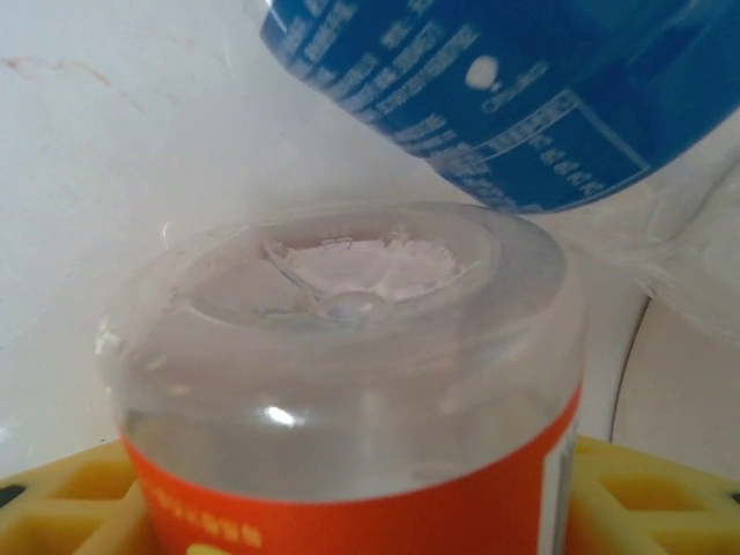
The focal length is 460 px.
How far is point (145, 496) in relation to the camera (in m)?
0.063

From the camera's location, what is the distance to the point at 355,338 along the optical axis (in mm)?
77

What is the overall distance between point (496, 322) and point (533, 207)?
3.5 cm

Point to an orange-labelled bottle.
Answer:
(348, 383)

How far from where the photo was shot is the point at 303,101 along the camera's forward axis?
0.086 meters

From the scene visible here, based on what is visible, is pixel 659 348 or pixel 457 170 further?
pixel 659 348

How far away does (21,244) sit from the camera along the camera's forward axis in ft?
0.251

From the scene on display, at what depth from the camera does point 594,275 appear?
4.76 inches

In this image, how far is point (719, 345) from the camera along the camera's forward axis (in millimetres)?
131

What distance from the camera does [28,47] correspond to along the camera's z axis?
0.070 metres

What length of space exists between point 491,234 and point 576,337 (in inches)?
1.68

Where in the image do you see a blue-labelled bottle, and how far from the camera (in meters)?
[520, 94], 0.045 meters

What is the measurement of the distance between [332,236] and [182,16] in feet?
0.148

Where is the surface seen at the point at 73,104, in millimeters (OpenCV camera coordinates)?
(-48, -28, 74)

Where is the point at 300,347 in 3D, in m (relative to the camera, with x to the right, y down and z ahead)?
(-0.011, 0.011, 0.074)

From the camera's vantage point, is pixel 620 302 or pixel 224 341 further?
pixel 620 302

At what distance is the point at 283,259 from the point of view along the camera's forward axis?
0.277ft

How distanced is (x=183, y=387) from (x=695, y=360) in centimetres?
14.0
